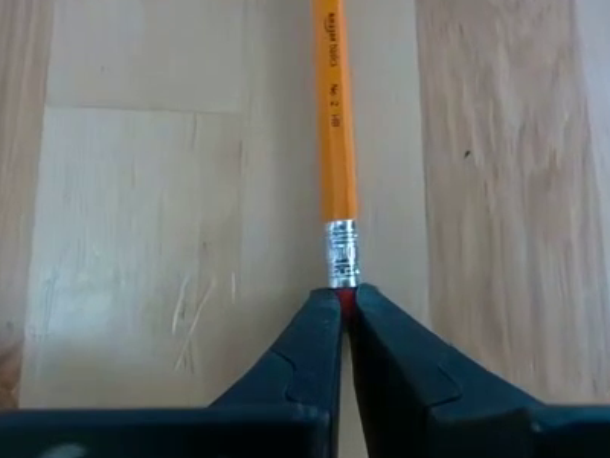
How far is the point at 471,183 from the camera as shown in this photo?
0.10 metres

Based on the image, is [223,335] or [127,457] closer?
[127,457]

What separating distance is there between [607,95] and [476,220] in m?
0.05

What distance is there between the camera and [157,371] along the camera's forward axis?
0.298 ft

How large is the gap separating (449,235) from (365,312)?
2.5cm

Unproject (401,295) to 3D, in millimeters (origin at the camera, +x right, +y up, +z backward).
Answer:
(19, -13, -98)

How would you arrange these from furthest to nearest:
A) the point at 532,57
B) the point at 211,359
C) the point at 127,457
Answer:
the point at 532,57
the point at 211,359
the point at 127,457

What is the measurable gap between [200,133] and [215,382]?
0.05 m

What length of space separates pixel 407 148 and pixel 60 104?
0.07m

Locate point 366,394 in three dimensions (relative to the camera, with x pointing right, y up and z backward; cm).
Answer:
(1.1, -2.9, -8.8)

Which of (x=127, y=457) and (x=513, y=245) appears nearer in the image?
(x=127, y=457)

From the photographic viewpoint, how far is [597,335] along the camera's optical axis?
0.10 metres

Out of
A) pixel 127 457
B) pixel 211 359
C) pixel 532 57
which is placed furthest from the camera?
pixel 532 57

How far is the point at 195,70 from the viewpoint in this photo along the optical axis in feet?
0.31

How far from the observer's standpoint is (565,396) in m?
0.10

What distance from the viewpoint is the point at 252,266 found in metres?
0.09

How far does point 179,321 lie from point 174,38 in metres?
0.06

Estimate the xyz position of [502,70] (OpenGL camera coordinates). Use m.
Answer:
(0.043, 0.035, -0.108)

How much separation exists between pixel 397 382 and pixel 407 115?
0.185 feet

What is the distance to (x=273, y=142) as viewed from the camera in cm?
9.7

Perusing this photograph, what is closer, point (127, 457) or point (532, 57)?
point (127, 457)

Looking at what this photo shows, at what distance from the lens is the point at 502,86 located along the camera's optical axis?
10.8cm

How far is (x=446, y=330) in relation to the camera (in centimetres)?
9.8
